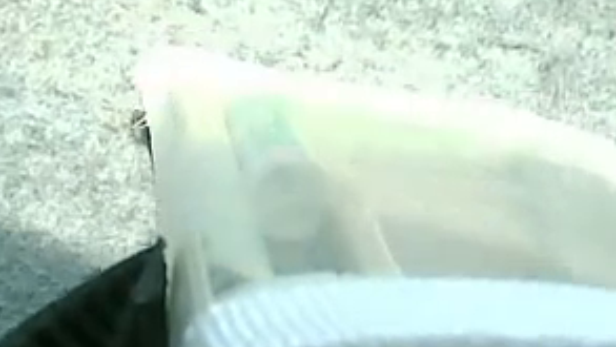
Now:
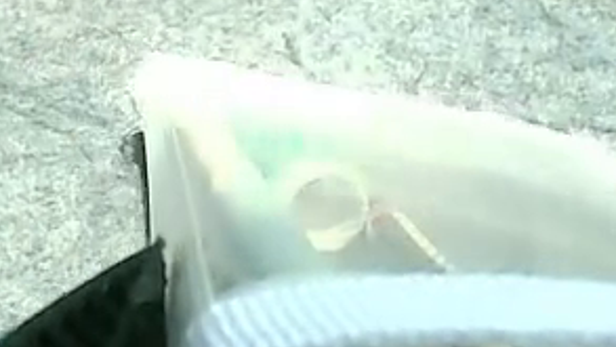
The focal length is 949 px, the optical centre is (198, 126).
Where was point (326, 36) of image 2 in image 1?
out of view
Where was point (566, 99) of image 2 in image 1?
[472, 20]
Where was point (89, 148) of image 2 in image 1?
out of view
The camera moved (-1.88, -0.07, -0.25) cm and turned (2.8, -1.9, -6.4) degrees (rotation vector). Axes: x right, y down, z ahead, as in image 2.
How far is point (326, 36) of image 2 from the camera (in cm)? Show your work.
Match in image 1: out of view, so can't triangulate
Depth by eye ≈ 32.6 cm
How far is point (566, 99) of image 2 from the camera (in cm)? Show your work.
Match in image 1: (472, 20)
Lens distortion: small
Corrected for the turn = (472, 20) rotated by (-2.8, 1.9, 6.4) degrees = (513, 99)
Shift in x = 513 - 566 = -53 px
Pixels from centre = 513 - 198 = 315 px
Depth = (focal length * move right - pixels from centre * move ahead) / shift = (949 * (-1.88) - 315 * (-0.25)) / (-53) = (-1784.12 - (-78.75)) / (-53) = -1705.37 / (-53) = 32.2 cm
